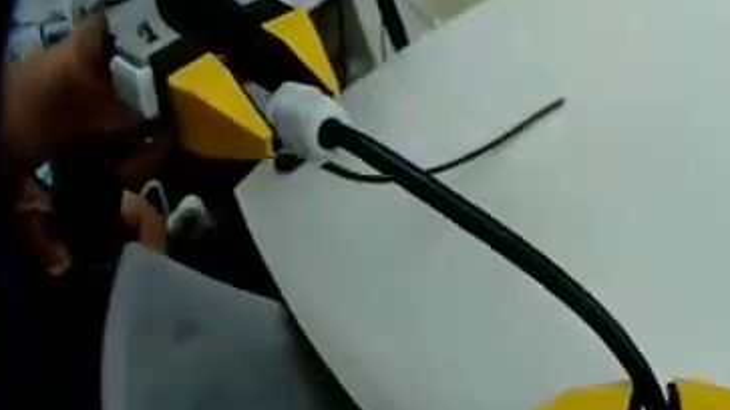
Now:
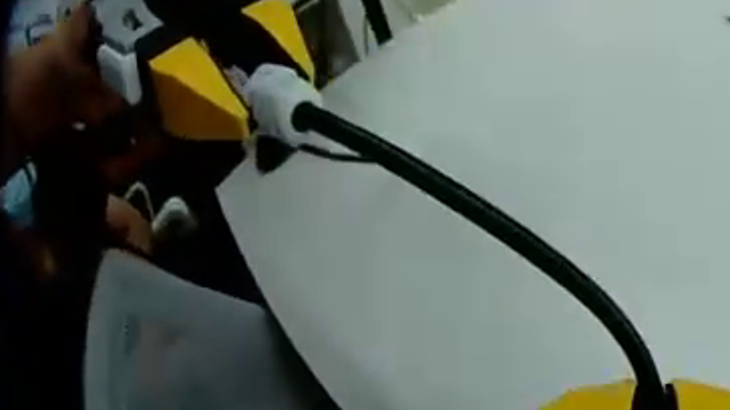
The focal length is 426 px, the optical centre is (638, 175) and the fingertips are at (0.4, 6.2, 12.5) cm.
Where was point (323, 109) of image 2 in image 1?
[349, 126]
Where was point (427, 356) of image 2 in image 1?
[438, 355]
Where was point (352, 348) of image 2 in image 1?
[367, 346]
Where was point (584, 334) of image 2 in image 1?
[585, 336]
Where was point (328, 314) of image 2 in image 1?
[344, 314]
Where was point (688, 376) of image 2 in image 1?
[690, 376]
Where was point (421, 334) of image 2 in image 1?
[432, 334]
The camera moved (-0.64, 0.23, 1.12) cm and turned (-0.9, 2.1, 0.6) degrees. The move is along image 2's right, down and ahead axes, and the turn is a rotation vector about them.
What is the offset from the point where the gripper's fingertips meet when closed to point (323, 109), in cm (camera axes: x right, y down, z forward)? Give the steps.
Match in image 1: (349, 126)
Lens distortion: too large to triangulate
Depth by eye ≈ 8.4 cm
Right of the camera ≈ -7.8 cm
Down from the camera ≈ -1.6 cm
From the fingertips = (right, down, depth) - fingertips = (-7.8, -1.6, 8.4) - (0.4, 6.2, 12.5) = (-8.2, -7.8, -4.1) cm
Between the fingers? no
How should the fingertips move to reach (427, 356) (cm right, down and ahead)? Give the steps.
Match in image 1: (438, 355)
Lens distortion: too large to triangulate
Depth by eye ≈ 22.3 cm
Right of the camera ≈ -13.1 cm
Down from the camera ≈ 11.2 cm
From the fingertips = (right, down, depth) - fingertips = (-13.1, 11.2, 22.3) - (0.4, 6.2, 12.5) = (-13.5, 5.0, 9.8) cm
Between the fingers? no
